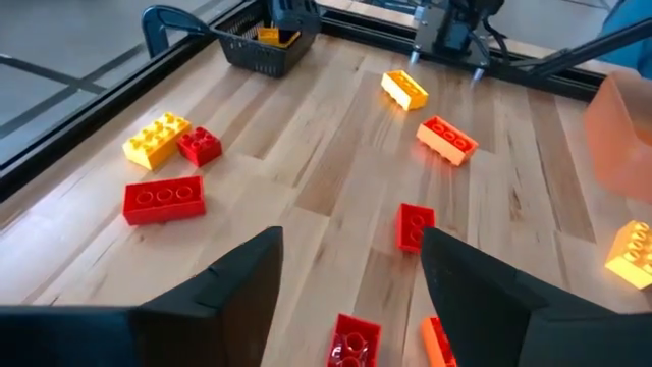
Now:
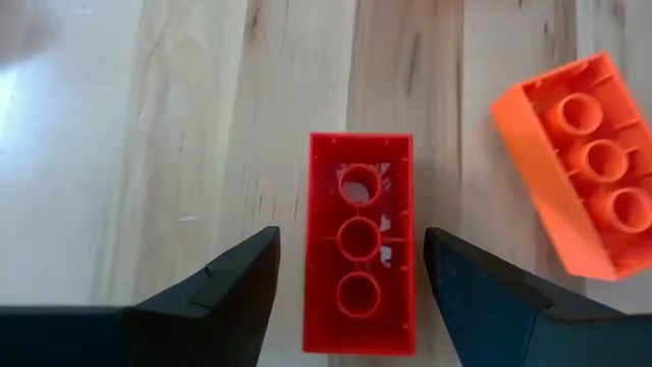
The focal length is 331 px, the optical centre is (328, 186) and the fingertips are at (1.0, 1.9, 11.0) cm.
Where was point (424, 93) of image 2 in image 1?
[391, 310]
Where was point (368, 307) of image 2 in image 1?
out of view
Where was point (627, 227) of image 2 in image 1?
out of view
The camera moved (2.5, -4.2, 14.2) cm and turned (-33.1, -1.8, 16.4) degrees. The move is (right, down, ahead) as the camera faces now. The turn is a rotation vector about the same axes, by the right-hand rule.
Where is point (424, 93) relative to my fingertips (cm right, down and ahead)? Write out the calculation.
In image 1: (391, 310)
Lens distortion: small
With the camera's turn undone = (391, 310) rotated by (33.1, 1.8, -16.4) degrees = (405, 91)
Parallax in x = 405 - 424 = -19 px
Pixels from centre = 405 - 328 = 77 px
Depth = (focal length * move right - pixels from centre * move ahead) / parallax = (331 * 2.5 - 77 * 14.2) / (-19) = (827.5 - 1093.4) / (-19) = -265.9 / (-19) = 14.0 cm
Right of the camera = (x - centre x) * depth / focal length = (424 - 328) * 14.0 / 331 = 4.1 cm
Down from the camera = (y - centre y) * depth / focal length = (93 - 186) * 14.0 / 331 = -3.9 cm
From the fingertips = (right, down, depth) - fingertips = (4.1, -3.9, 14.0) - (1.0, 1.9, 11.0) = (3.1, -5.8, 3.0) cm
Between the fingers? no
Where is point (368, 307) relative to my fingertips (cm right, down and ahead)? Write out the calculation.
In image 1: out of view, so can't triangulate
Estimated depth ≈ 9.9 cm
Right of the camera = (x - centre x) * depth / focal length = (368 - 328) * 9.9 / 331 = 1.2 cm
Down from the camera = (y - centre y) * depth / focal length = (307 - 186) * 9.9 / 331 = 3.6 cm
From the fingertips = (right, down, depth) - fingertips = (1.2, 3.6, 9.9) - (1.0, 1.9, 11.0) = (0.2, 1.7, -1.1) cm
Between the fingers? maybe
